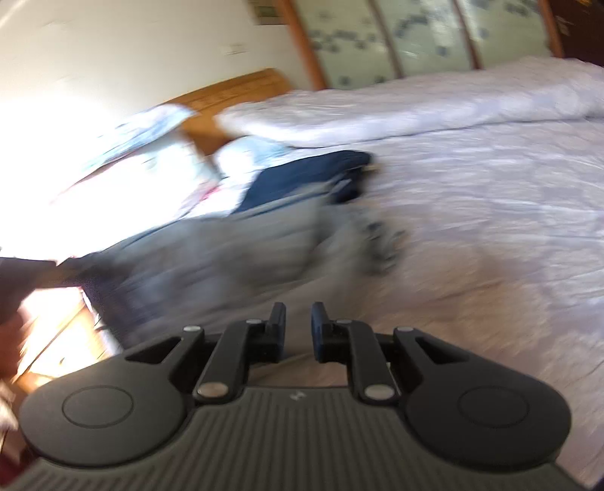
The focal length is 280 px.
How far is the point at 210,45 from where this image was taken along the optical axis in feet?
4.71

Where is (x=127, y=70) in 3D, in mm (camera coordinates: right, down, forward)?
(-877, -906, 1082)

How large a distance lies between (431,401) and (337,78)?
2550 millimetres

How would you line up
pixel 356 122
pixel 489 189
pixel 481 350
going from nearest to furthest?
pixel 481 350 < pixel 489 189 < pixel 356 122

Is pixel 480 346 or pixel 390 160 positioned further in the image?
pixel 390 160

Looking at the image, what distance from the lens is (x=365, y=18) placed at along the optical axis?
1.64 meters

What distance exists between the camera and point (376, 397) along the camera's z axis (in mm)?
54

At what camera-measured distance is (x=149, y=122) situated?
851 mm

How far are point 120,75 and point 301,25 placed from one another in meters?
1.65

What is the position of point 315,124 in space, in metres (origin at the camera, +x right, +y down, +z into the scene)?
(0.085, -0.485, 1.083)

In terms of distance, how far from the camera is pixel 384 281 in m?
0.35

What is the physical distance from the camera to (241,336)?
3.30 inches

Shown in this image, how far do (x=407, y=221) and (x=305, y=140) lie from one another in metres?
0.75

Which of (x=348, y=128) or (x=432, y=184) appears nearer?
(x=432, y=184)

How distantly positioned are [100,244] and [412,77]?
5.529 feet

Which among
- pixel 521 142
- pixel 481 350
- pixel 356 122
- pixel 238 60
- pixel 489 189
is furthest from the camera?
pixel 238 60

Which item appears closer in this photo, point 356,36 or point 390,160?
point 390,160

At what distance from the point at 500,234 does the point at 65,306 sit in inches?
44.30

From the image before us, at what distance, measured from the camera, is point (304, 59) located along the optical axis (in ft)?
6.86

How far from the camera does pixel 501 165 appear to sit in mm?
459

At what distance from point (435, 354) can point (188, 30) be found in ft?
6.47

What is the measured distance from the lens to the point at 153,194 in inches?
34.82

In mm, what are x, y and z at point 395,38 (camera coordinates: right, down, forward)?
(769, -1564, 1644)
